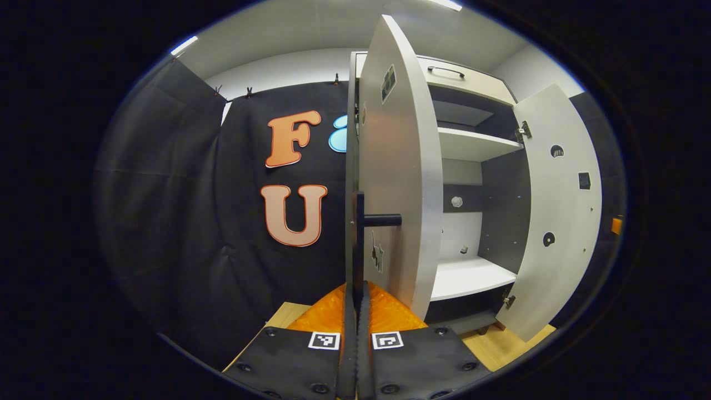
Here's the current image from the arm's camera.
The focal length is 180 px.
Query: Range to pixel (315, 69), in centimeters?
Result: 22
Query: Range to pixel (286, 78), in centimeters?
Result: 22
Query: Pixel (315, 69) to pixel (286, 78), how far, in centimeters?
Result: 5
